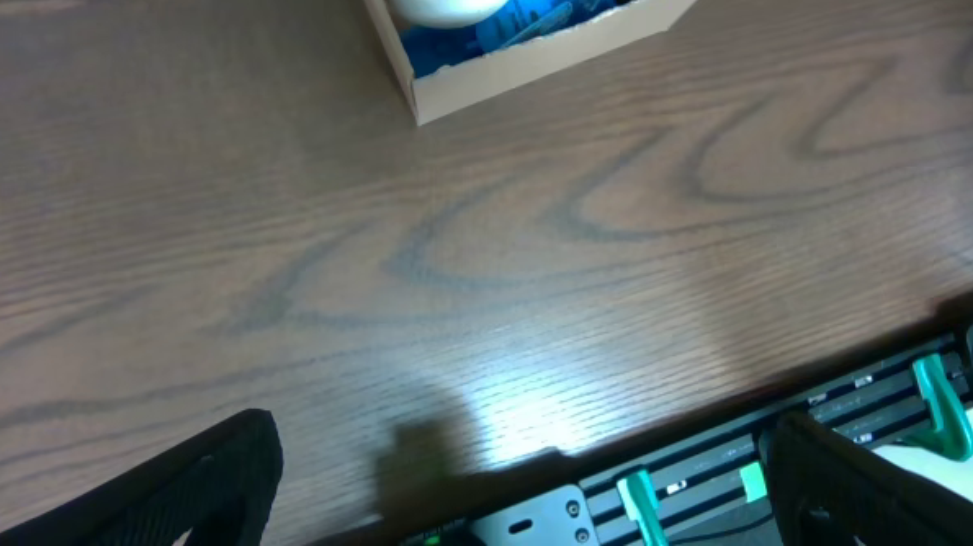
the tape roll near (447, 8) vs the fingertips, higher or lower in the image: higher
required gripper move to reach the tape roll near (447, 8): 4 cm left, 6 cm up, 27 cm forward
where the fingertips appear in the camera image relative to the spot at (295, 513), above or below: above
